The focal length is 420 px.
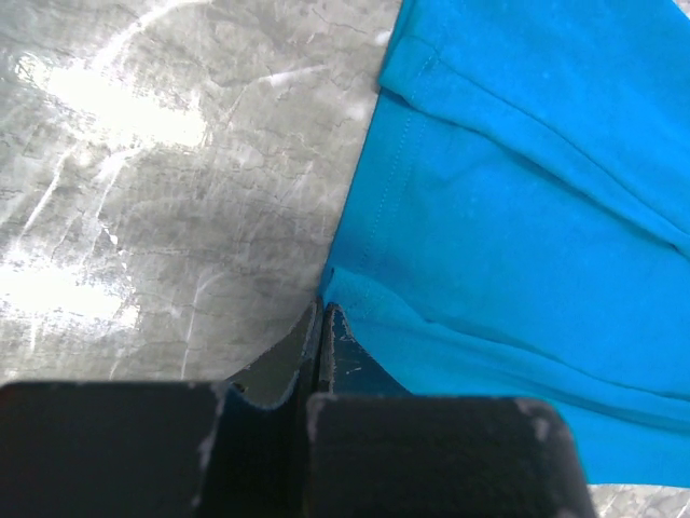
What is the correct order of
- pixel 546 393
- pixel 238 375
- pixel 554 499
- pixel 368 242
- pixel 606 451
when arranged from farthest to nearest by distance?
pixel 606 451, pixel 546 393, pixel 368 242, pixel 238 375, pixel 554 499

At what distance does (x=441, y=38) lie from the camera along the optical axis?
158 millimetres

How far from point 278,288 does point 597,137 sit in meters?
0.159

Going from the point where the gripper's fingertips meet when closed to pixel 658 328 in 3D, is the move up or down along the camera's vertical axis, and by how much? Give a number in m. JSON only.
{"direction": "down", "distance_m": 0.021}

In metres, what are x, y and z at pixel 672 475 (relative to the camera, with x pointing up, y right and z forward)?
(-0.139, 0.215, 0.273)

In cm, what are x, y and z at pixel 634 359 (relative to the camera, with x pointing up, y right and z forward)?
(-5.7, 16.8, 24.1)

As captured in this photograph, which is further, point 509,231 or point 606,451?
point 606,451

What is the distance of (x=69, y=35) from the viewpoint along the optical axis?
0.397 ft

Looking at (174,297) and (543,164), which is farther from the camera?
(543,164)

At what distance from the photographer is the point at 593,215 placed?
205 mm

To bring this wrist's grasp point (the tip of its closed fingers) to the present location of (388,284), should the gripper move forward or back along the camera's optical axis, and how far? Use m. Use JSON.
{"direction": "forward", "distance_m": 0.024}

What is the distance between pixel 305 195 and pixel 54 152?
0.260 feet

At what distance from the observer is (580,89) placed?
7.24 inches

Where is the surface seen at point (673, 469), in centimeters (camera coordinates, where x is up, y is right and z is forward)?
(-13.5, 21.4, 27.2)

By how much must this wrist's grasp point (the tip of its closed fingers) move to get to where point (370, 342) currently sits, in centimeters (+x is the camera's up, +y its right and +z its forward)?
(-1.6, 1.7, 2.5)

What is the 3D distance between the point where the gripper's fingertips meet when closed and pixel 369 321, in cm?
2.8

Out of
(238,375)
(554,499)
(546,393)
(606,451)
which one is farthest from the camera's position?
(606,451)

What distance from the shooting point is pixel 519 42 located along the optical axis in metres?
0.170

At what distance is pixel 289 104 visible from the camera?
0.147m

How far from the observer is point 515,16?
167 millimetres

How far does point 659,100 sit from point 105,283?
0.839 ft

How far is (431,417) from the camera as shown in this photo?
3.2 centimetres

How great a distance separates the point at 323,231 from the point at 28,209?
0.308ft

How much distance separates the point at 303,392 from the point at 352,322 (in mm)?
93

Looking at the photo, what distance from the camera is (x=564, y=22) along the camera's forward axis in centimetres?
17.6

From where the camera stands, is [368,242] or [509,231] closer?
[368,242]

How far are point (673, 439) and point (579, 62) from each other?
240 millimetres
